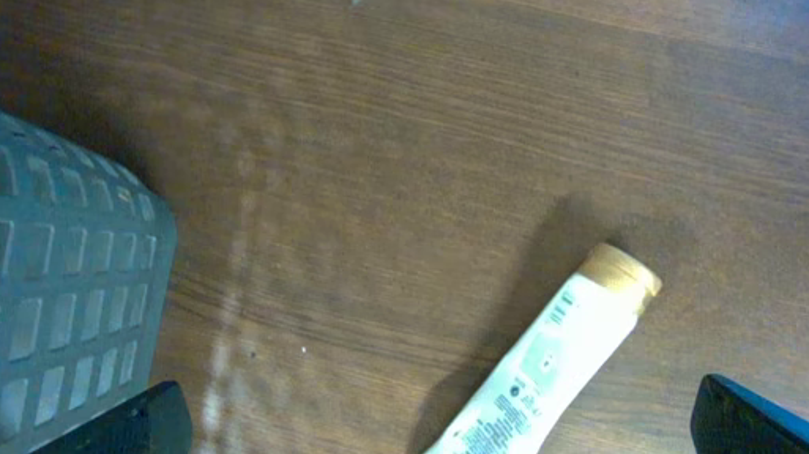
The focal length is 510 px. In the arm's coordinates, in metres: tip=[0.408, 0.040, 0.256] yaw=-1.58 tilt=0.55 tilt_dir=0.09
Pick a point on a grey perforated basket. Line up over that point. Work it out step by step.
Grey perforated basket: at (55, 227)
Going straight down, the gripper lands at: (464, 311)
Offset right in the picture ≈ -0.186 m
Offset up in the picture ≈ 0.046 m
Picture right, in the arm's axes = (cos(yaw), sin(yaw)) = (cos(-1.58), sin(-1.58)) = (-0.009, -1.000)
Picture up, in the arm's axes = (-sin(yaw), cos(yaw)) = (1.000, -0.009)
Move = offset right × picture right + offset up × picture up = -0.186 × (-0.009, -1.000) + 0.046 × (1.000, -0.009) = (0.048, 0.186) m
Goal = tip + move = (0.408, 0.040) + (0.048, 0.186) = (0.456, 0.226) m
Length of the move = √(0.048² + 0.186²) = 0.192 m
Lined up to begin with (within 0.02 m)? 0.192 ≥ 0.02, so no
